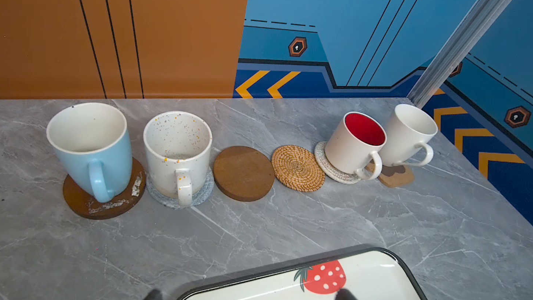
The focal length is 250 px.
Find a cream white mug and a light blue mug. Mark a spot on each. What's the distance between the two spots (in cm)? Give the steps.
Cream white mug: pixel (175, 135), depth: about 37.9 cm
Light blue mug: pixel (87, 130), depth: about 32.5 cm
Gap in the image plane: about 10.0 cm
Depth gap = 37.9 - 32.5 = 5.4 cm
Total distance = sqrt(gap in the image plane^2 + depth gap^2) = sqrt(10.0^2 + 5.4^2) = 11.4 cm
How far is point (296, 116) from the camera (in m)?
0.586
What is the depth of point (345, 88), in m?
0.696
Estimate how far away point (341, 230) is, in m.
0.414
